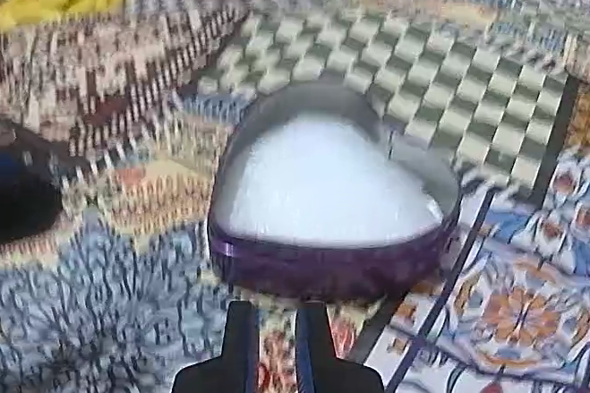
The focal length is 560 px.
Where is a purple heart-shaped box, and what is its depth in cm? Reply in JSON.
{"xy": [251, 261], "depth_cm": 20.0}
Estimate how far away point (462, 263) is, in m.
0.222
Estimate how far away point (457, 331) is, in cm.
19.6
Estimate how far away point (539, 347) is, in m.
0.183
